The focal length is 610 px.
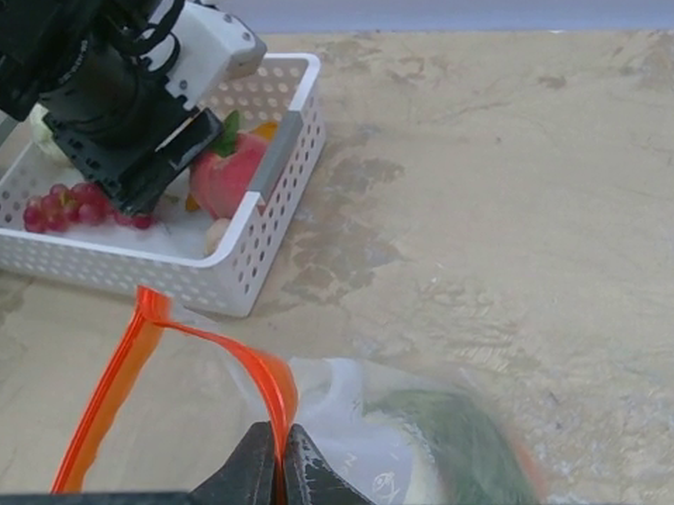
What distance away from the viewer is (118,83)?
0.346m

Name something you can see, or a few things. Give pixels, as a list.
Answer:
- orange-red zipper (110,388)

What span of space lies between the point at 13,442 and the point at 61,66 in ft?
0.924

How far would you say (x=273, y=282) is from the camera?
469 mm

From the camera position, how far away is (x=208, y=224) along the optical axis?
1.690 feet

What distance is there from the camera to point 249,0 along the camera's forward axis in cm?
67.7

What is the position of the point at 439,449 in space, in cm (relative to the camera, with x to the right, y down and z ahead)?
(5.9, 11.4, 35.4)

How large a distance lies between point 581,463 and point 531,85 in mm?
323

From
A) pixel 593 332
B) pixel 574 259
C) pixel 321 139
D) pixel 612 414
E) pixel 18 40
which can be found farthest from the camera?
pixel 321 139

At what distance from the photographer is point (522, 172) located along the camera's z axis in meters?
0.483

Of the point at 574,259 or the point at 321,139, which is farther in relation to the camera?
the point at 321,139

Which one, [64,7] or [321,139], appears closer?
[64,7]

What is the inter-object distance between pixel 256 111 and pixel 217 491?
48.7cm

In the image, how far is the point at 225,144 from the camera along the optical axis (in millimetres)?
456

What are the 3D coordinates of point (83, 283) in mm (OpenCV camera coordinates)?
(-210, 26, 489)

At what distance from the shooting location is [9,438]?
433 millimetres

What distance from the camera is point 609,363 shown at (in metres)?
0.379

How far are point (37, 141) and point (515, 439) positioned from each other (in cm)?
45.0
